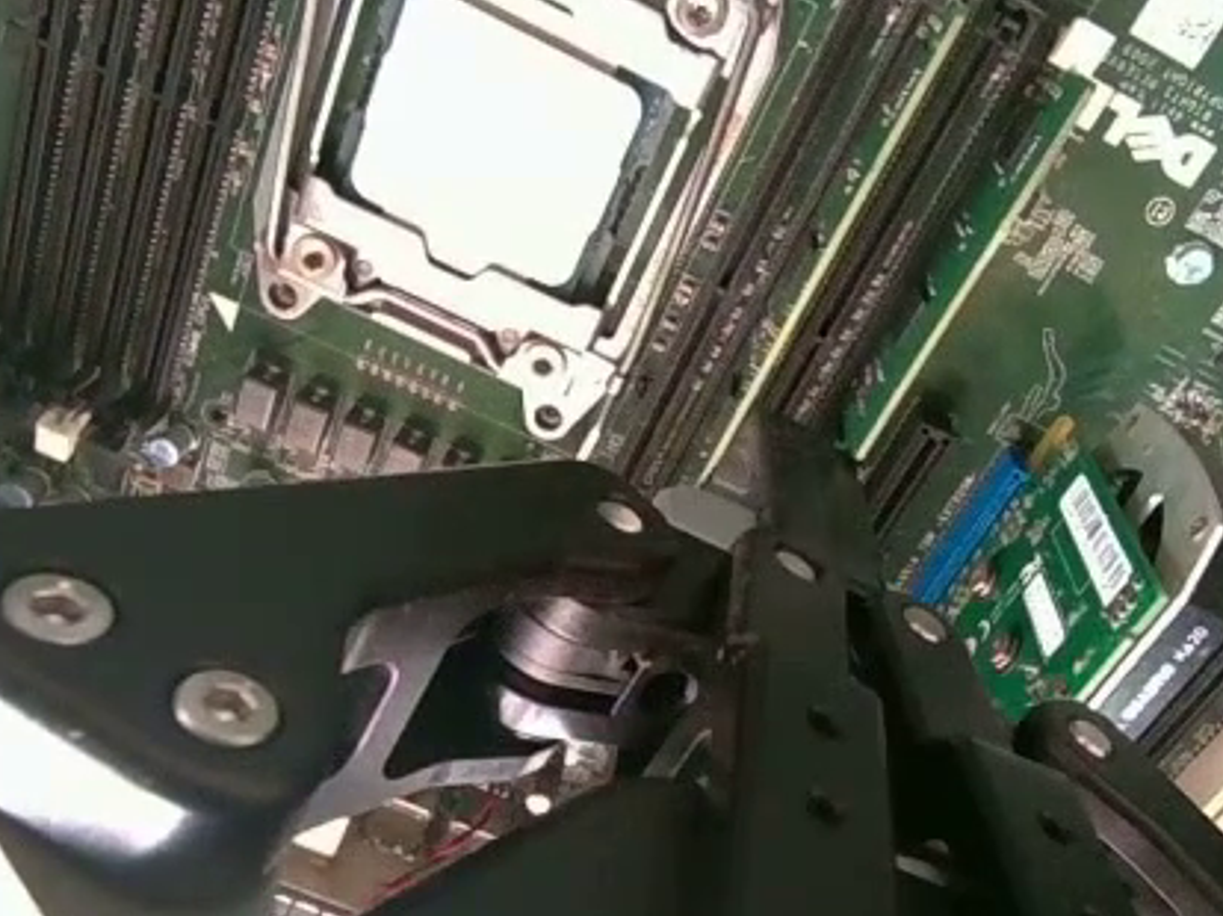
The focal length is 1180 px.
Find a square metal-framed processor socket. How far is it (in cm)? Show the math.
Location: (524, 81)
Edges: (283, 87), (713, 193)
Span in pixels = √((713 - 283)² + (193 - 87)²) = 443 px
Real span ≈ 7.7 cm
Distance from the camera = focal length · real span / span in pixels = 1180 · 7.7 / 443 = 20.5 cm
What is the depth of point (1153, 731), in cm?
26.0
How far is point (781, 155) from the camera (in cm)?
20.5
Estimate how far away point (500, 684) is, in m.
0.11
